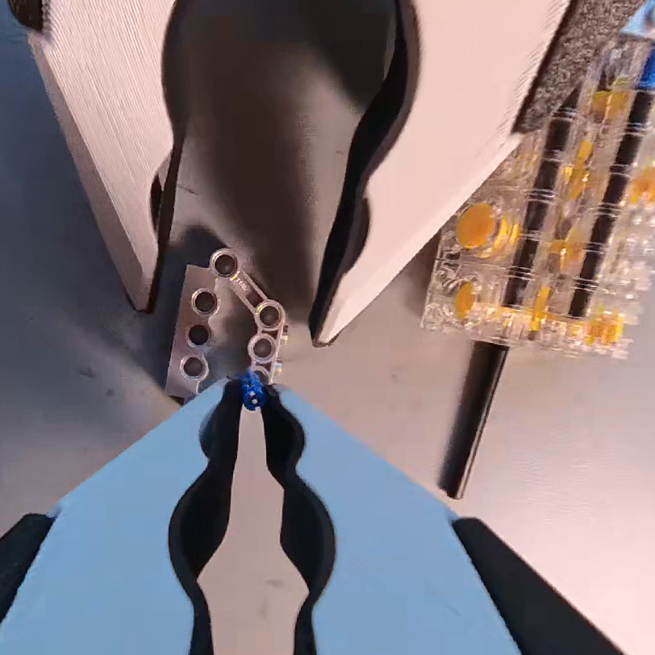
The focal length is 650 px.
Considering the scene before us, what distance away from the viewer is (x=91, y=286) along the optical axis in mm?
163

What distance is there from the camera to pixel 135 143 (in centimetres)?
11.9

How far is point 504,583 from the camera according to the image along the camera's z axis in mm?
83

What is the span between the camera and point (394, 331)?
0.18m

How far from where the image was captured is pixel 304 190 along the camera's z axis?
0.17m
